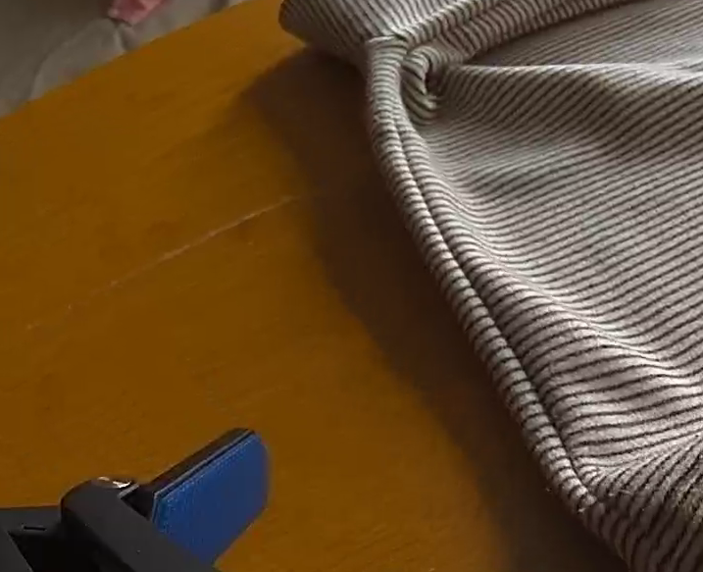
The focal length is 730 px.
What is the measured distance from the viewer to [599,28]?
1.025 feet

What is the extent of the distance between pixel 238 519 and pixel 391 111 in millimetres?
176

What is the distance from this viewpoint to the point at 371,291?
24.6 centimetres

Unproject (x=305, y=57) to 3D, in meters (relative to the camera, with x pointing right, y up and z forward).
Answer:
(-0.028, 0.125, 0.395)

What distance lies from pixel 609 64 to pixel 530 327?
0.14 metres

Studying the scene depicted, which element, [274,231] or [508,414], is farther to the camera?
[274,231]

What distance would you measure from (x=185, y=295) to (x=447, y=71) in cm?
14.0

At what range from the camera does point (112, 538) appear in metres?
0.09

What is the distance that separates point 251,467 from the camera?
0.460 feet

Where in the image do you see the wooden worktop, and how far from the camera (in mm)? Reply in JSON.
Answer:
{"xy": [135, 281], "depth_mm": 290}

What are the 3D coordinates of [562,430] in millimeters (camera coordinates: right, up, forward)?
(49, -35, 168)

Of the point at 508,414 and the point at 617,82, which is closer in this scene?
the point at 508,414

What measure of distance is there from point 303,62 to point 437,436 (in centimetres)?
25.7

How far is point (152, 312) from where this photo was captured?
0.892 ft

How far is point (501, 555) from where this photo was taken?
167 mm

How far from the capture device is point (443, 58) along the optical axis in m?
0.30

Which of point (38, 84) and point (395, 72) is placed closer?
point (395, 72)

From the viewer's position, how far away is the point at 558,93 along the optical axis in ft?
0.87
